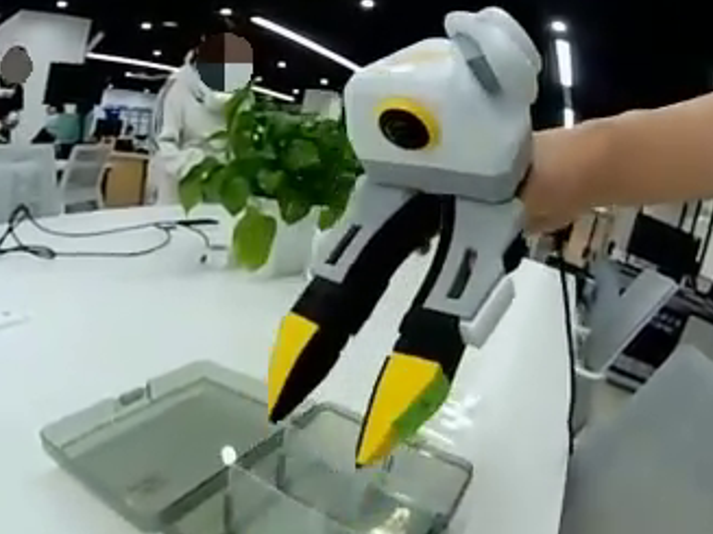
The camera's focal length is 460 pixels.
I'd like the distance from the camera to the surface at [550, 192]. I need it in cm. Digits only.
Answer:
22.5
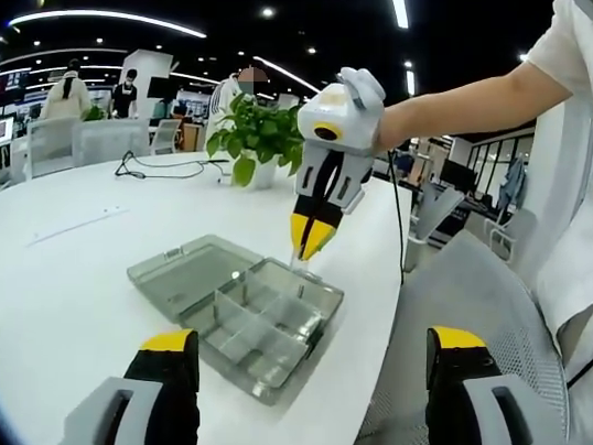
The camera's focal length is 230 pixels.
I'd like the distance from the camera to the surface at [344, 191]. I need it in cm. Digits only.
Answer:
23.5
